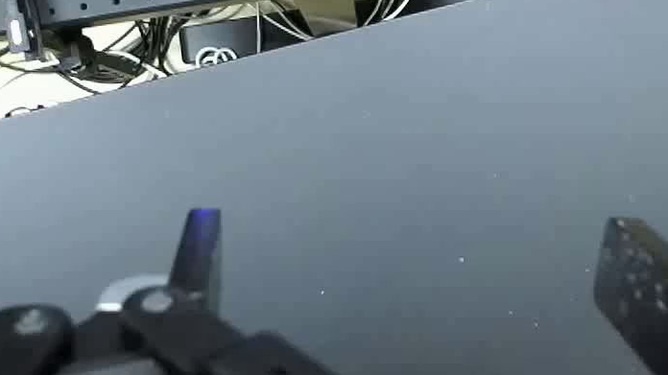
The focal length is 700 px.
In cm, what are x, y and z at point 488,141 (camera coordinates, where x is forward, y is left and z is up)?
(59.9, -12.8, 3.9)

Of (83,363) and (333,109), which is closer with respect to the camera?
(83,363)

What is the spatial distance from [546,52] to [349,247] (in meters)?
0.23

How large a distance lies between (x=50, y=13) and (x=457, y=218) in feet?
1.32

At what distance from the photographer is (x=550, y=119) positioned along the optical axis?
0.60 m

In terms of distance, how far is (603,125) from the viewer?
595mm

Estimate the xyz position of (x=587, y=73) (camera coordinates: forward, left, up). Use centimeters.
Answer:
(59.2, -20.7, 9.4)

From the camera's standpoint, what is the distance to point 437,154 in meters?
0.60

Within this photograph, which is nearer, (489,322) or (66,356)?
(66,356)

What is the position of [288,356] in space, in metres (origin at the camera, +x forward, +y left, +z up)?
(0.095, 0.006, -0.023)

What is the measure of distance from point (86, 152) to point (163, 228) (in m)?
0.10

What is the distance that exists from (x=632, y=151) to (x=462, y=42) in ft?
0.54

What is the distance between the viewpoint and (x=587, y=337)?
610mm

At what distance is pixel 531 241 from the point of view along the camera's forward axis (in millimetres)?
605

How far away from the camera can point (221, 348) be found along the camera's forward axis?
10.0 cm

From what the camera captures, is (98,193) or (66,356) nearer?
(66,356)

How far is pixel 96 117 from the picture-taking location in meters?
0.61

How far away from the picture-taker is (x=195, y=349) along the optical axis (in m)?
0.10

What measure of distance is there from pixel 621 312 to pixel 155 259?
1.690 feet

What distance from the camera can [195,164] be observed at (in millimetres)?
612

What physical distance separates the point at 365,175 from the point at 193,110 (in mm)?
160
